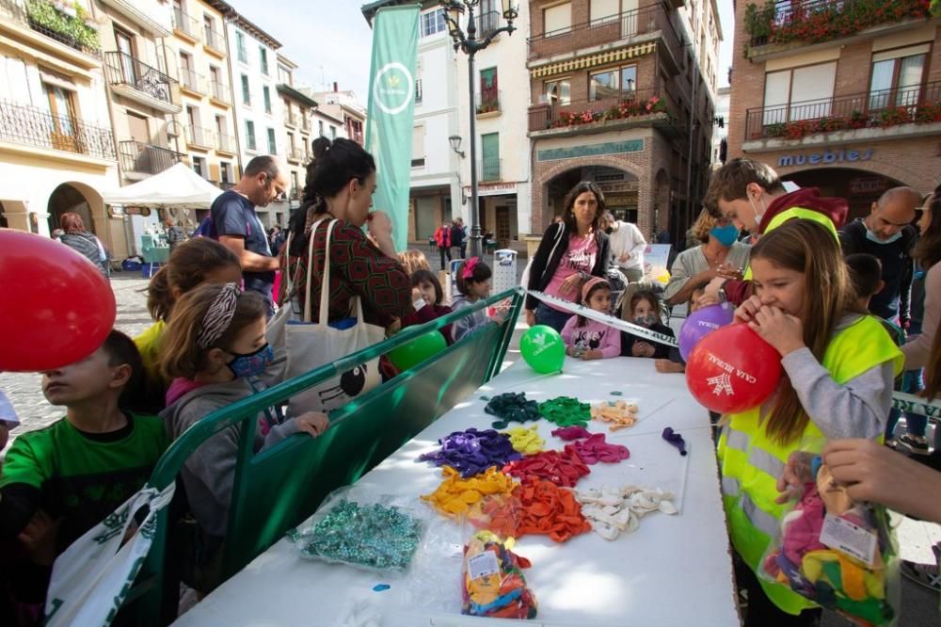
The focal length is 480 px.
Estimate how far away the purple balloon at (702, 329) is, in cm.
205.3
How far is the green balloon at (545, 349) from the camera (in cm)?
293.8
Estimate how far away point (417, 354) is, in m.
2.490
